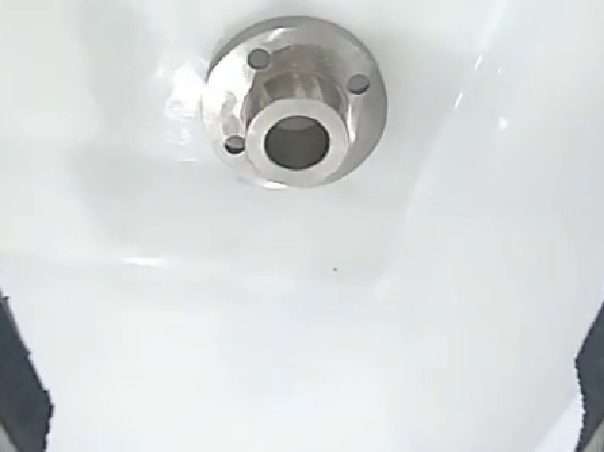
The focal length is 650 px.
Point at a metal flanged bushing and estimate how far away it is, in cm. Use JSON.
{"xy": [295, 104], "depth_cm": 17.7}
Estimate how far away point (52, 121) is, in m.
0.202
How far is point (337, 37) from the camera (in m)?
0.182
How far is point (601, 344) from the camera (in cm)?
11.1
